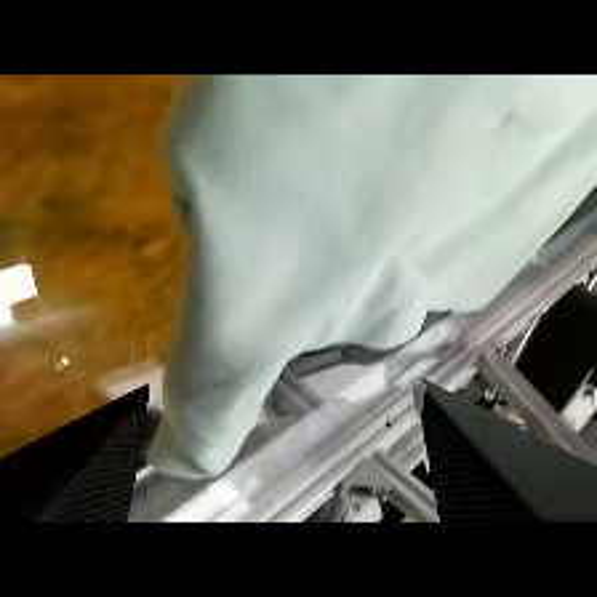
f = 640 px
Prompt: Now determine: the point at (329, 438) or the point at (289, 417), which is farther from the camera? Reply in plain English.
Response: The point at (329, 438) is the farther one.

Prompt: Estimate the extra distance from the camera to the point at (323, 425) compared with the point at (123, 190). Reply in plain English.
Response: Roughly 237 mm farther from the camera.

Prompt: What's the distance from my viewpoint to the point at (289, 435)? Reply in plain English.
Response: It's 397 mm away.

